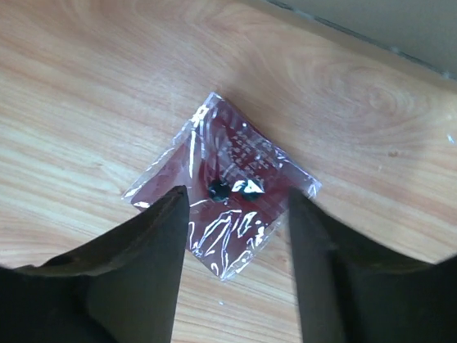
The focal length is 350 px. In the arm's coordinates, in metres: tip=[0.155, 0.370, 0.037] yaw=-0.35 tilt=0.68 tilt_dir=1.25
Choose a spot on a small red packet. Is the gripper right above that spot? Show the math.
Small red packet: at (237, 173)
Spot straight below the gripper: (227, 185)
Offset right in the image ~ 0.005 m
Offset up in the image ~ 0.006 m
Image right, in the arm's axes = (cos(yaw), sin(yaw)) = (cos(-0.35), sin(-0.35)) = (0.939, -0.343)
Image up, in the arm's axes = (-sin(yaw), cos(yaw)) = (0.343, 0.939)
Move = offset right * image right + offset up * image up = 0.005 * (0.939, -0.343) + 0.006 * (0.343, 0.939) = (0.007, 0.004) m
New position = tip + move = (0.155, 0.370) + (0.007, 0.004) = (0.162, 0.374) m
Length of the move = sqrt(0.007**2 + 0.004**2) = 0.008 m
Lined up (within 0.02 m)? 0.008 < 0.02, so yes
